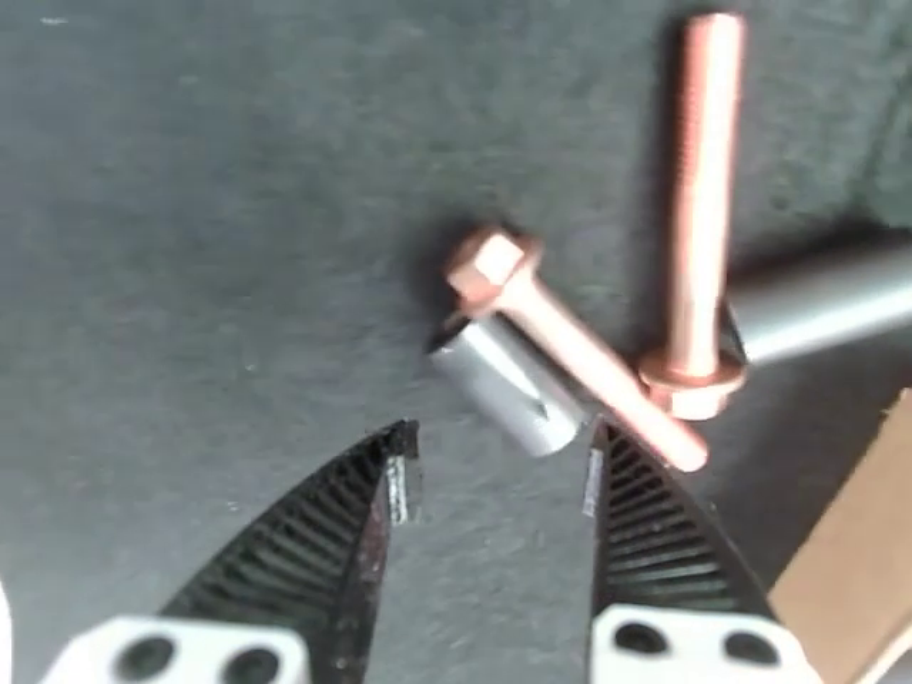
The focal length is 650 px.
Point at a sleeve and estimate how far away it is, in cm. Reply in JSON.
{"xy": [508, 381], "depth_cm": 15.6}
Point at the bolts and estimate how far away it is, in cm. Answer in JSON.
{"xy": [704, 173], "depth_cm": 13.5}
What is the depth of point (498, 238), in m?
0.139
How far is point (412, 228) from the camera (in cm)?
15.4
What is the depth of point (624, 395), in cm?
16.0
